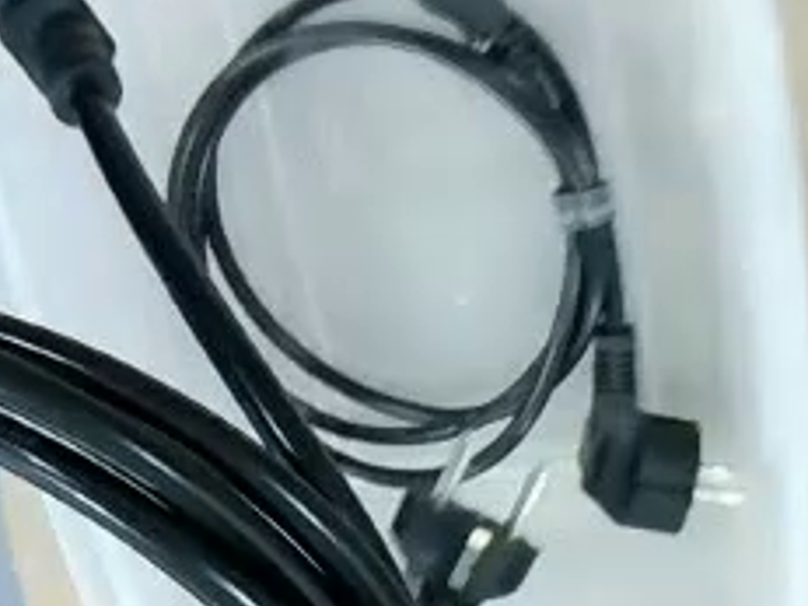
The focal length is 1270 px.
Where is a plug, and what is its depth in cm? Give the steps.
Position in the image: (641, 453)
Opposite edges: (585, 429), (697, 429)
Size in the image = 697 - 585 = 112 px
Actual size ≈ 3.5 cm
Distance from the camera = focal length · actual size / size in the image = 1270 · 3.5 / 112 = 39.7 cm
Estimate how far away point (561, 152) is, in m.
0.357
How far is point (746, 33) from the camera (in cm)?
26.9
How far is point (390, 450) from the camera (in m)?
0.431
